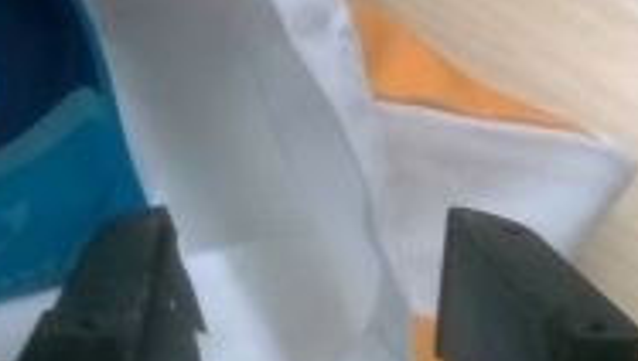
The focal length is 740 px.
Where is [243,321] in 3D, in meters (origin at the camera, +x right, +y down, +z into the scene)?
(-0.020, 0.036, 0.189)

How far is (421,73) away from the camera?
0.264 metres

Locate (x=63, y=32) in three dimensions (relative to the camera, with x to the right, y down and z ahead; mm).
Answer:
(-50, -29, 142)

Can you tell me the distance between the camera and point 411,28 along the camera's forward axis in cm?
29.5

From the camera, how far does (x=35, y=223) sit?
17.1 centimetres

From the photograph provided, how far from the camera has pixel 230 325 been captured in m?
0.188

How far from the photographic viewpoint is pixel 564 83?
0.286 m

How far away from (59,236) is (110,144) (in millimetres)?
30

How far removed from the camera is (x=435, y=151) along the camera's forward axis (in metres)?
0.226

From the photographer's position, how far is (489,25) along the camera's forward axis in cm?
30.1

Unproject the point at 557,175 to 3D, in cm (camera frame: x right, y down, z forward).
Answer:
(6.7, -0.1, 22.0)

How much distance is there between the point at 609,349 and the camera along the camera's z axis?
0.073m

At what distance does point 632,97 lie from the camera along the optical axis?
28.5cm
